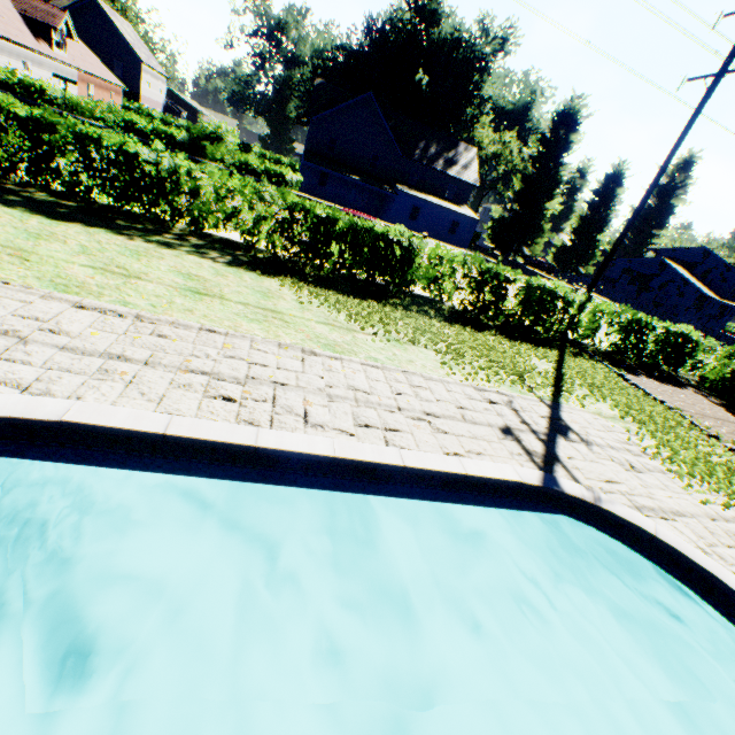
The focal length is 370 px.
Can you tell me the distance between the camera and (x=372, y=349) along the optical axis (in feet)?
23.1

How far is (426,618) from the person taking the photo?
19.6ft

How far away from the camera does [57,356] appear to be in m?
3.97

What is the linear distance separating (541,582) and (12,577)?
674 cm

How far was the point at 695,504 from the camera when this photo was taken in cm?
578

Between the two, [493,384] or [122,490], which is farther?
[493,384]

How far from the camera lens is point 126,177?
943cm

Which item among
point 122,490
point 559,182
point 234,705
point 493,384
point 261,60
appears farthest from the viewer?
point 261,60

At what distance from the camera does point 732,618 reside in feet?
14.0

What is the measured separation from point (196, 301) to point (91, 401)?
3180 millimetres

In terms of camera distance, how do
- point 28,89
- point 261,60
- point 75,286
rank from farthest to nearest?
point 261,60
point 28,89
point 75,286

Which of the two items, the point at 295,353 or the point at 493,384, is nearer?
the point at 295,353

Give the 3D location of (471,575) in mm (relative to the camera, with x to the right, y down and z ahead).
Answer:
(1599, 3206, 5652)

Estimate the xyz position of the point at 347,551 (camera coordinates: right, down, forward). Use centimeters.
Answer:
(-27, 244, 487)

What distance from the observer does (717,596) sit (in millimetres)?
4355

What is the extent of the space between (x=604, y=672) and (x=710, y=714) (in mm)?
1171

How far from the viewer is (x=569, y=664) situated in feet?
18.5

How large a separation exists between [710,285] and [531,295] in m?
55.6

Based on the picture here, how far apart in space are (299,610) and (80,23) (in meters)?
66.2

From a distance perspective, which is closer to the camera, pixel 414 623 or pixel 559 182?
pixel 414 623

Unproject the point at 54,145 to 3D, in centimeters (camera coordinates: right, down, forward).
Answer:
(-752, -534, 884)

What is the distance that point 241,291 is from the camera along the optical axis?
24.6 feet

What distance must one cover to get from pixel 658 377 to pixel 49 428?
1734 cm
